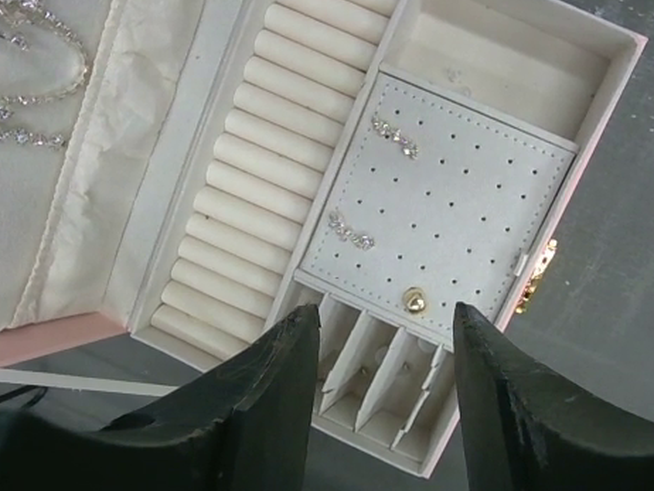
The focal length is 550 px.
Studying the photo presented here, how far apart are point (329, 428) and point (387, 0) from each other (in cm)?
20.6

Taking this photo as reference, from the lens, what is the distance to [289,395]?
0.356 ft

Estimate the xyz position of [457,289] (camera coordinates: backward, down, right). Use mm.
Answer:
(-255, 21, 61)

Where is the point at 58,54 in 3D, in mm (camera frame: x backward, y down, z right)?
(-215, -71, -99)

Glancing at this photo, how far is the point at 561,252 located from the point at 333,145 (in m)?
0.151

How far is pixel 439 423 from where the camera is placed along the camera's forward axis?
0.884 feet

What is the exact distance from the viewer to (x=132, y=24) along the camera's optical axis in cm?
23.0

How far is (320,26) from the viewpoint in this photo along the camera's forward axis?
0.869 ft

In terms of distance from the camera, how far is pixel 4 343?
0.807 feet

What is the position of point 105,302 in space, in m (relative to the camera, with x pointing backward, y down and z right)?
(-0.296, 0.029, -0.114)

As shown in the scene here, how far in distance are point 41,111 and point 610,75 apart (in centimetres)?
23.9

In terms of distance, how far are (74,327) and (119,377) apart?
0.130 meters

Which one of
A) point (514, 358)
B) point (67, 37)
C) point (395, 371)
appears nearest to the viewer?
point (514, 358)

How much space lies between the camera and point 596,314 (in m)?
0.315

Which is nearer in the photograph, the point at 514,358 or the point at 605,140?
the point at 514,358

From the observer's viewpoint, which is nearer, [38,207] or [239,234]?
[38,207]

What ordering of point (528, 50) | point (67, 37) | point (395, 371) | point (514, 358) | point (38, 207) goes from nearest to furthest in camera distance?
point (514, 358) < point (67, 37) < point (38, 207) < point (528, 50) < point (395, 371)

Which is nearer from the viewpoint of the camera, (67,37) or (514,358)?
(514,358)

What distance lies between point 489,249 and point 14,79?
199mm

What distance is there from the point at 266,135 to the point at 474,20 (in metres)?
0.118

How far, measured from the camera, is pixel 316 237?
27.1cm

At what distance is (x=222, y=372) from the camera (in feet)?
0.320

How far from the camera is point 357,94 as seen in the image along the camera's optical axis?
0.866ft
